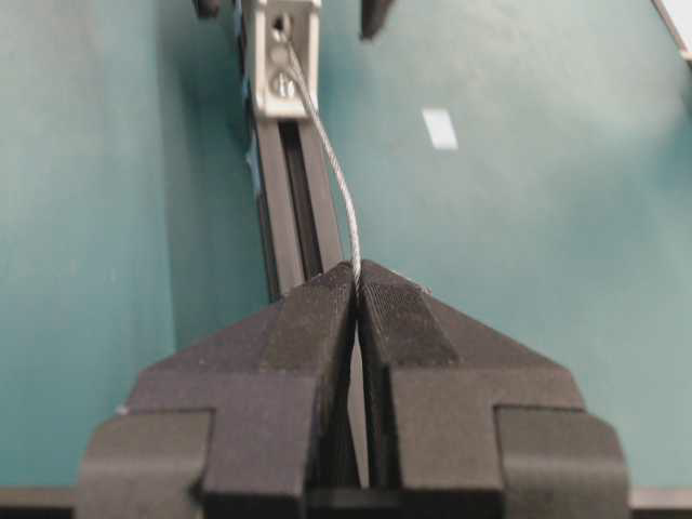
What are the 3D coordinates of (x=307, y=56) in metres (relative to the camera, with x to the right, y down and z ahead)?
(-0.008, -0.060, 0.209)

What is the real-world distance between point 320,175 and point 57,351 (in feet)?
0.371

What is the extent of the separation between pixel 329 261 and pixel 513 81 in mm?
149

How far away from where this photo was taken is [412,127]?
10.59 inches

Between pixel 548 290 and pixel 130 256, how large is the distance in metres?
0.143

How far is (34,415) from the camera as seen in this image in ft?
0.295

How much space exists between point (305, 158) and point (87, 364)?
0.116 metres

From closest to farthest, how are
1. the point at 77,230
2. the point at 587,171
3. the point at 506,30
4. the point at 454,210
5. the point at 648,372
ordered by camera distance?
1. the point at 648,372
2. the point at 77,230
3. the point at 454,210
4. the point at 587,171
5. the point at 506,30

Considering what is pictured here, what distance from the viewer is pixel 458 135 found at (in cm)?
27.1

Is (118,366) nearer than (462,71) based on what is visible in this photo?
Yes

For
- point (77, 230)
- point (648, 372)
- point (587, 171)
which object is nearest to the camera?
point (648, 372)

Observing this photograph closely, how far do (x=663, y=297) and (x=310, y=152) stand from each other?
14.3cm

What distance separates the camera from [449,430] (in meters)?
0.060

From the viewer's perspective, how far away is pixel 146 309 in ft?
0.414

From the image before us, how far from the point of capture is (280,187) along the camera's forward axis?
0.199m

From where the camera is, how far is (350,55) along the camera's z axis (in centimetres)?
28.1

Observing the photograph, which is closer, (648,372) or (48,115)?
(648,372)

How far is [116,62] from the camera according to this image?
0.837 ft

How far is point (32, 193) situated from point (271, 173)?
0.272 feet

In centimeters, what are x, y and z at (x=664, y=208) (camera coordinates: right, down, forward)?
(13.2, -1.9, 27.3)

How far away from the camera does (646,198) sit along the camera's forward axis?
0.274 metres

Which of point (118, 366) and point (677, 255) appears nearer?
point (118, 366)

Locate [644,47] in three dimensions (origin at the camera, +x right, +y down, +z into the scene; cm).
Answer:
(14.5, -9.7, 32.0)
